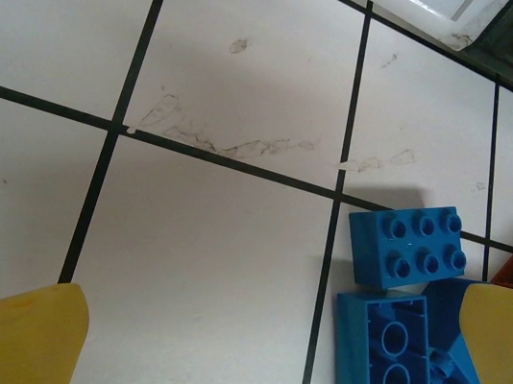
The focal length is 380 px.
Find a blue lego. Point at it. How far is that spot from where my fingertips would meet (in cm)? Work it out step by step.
Where the fingertips would meet: at (272, 302), depth: about 9.4 cm
Blue lego: at (402, 248), depth: about 16.1 cm
Ahead = object depth - fingertip depth = 16.1 - 9.4 = 6.7 cm
Right of the fingertips: about 5.6 cm
Down from the fingertips: about 0.1 cm
Straight-line distance = sqrt(ahead^2 + right^2 + down^2) = sqrt(6.7^2 + 5.6^2 + 0.1^2) = 8.7 cm
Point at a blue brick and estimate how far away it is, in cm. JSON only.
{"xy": [453, 373], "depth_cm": 15.3}
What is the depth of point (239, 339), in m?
0.15
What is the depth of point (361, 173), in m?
0.18
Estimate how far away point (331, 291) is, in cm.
16.7
